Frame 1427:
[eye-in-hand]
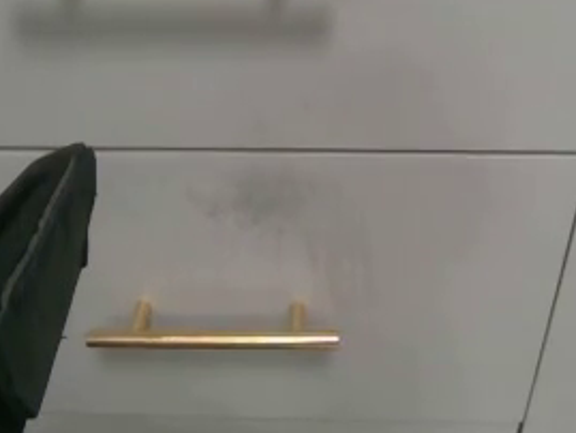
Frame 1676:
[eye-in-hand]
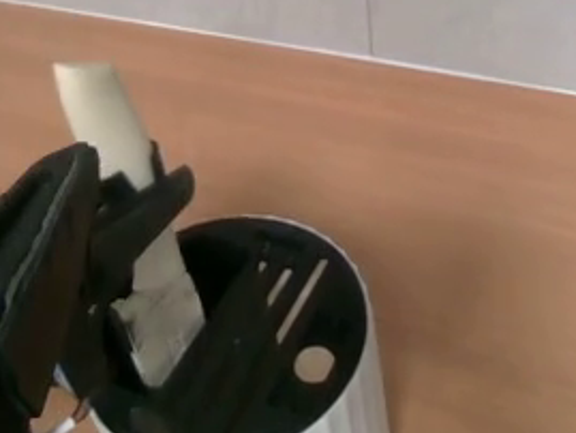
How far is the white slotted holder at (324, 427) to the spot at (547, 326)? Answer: 300 millimetres
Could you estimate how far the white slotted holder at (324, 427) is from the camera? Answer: 322 millimetres
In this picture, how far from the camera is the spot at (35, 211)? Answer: 102 millimetres
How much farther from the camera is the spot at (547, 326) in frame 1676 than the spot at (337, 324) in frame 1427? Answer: 89 millimetres
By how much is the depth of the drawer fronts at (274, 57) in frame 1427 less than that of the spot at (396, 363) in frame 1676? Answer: 202 millimetres
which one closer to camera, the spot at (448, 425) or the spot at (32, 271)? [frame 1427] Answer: the spot at (32, 271)
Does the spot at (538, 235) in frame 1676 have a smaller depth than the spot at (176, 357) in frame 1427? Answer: no
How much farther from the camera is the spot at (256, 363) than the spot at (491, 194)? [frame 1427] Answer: 97 millimetres
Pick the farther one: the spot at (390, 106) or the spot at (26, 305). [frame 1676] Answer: the spot at (390, 106)
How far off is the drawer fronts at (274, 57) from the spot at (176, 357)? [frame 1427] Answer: 241 millimetres
